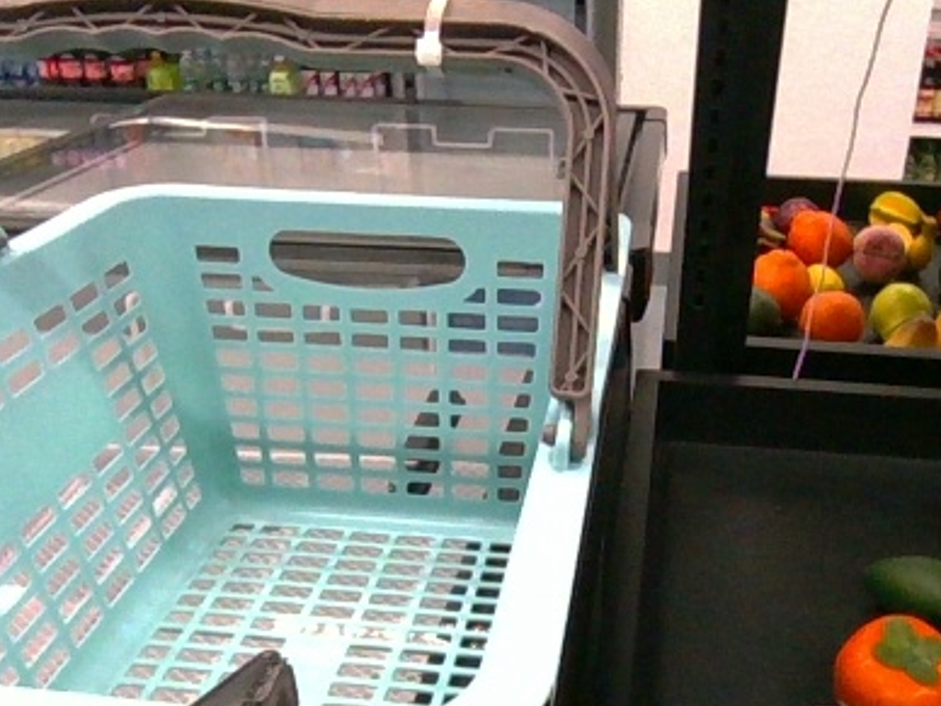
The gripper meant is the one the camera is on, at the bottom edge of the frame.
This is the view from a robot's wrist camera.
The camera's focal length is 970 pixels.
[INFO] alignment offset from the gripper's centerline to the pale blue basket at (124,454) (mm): left 235, down 151
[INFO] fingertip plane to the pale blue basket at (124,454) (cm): 33.8
